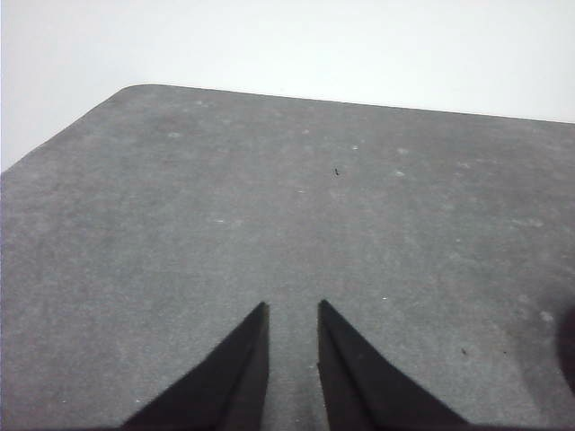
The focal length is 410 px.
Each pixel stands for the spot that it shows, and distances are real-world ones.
d(point (464, 124), point (157, 332)): 0.592 m
more distant: point (345, 144) or point (26, 326): Point (345, 144)
point (464, 124) compared to point (143, 285), nearer: Point (143, 285)
Euclidean point (69, 398)–point (426, 65): 0.665 m
range to point (426, 65): 0.676 m
point (69, 398) camera distance: 0.219 m
